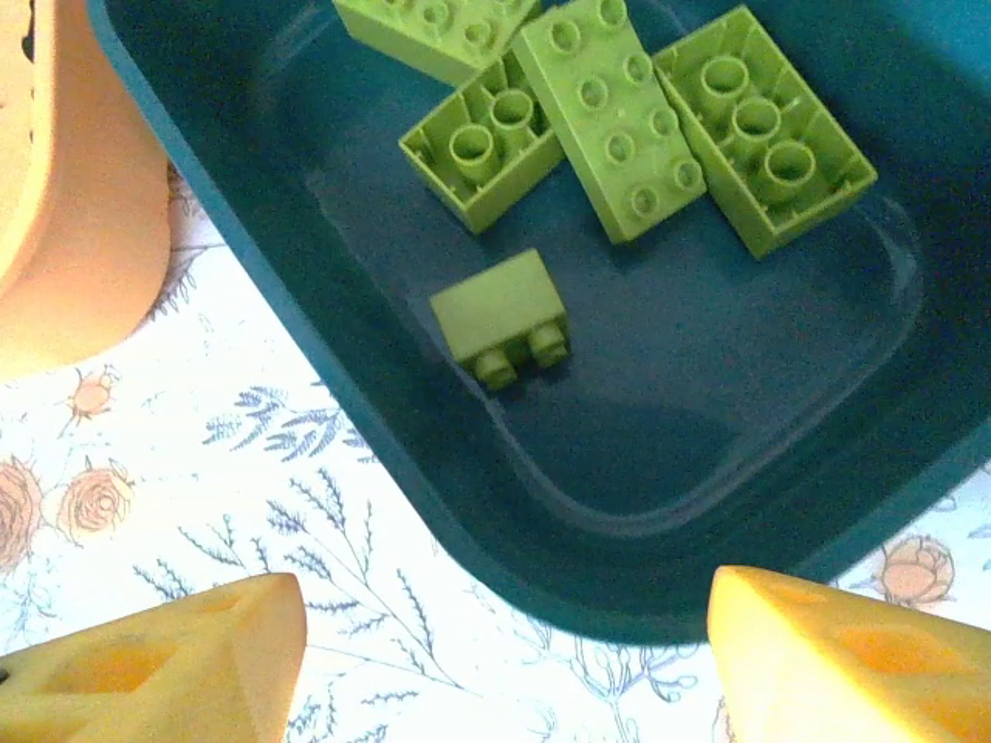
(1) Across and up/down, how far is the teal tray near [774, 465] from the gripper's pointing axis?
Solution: 7.5 cm right, then 2.2 cm down
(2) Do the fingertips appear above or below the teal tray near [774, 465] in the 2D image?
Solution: below
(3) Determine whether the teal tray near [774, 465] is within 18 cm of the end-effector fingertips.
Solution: yes
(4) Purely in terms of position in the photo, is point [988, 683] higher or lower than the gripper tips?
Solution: lower
